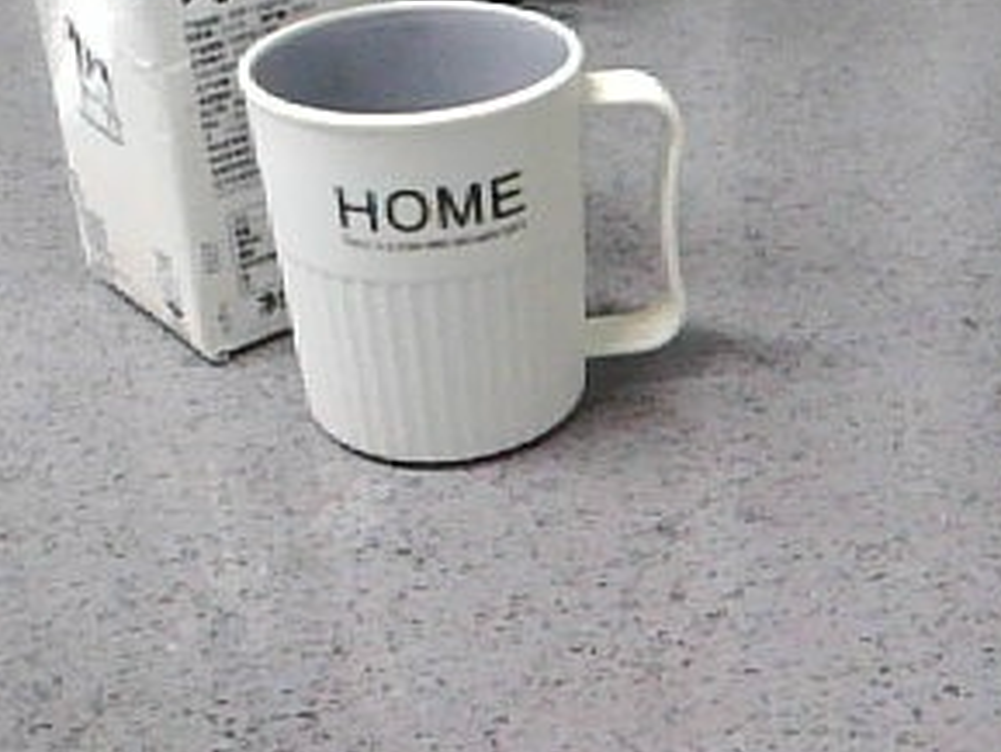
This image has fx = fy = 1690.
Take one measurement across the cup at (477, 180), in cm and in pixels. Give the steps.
Actual size ≈ 10.9 cm
Edges: (440, 0), (530, 438)
Size in pixels = √((530 − 440)² + (438 − 0)²) = 447 px
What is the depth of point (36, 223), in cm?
55.8
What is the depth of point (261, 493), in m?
0.414
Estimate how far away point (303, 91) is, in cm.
40.7
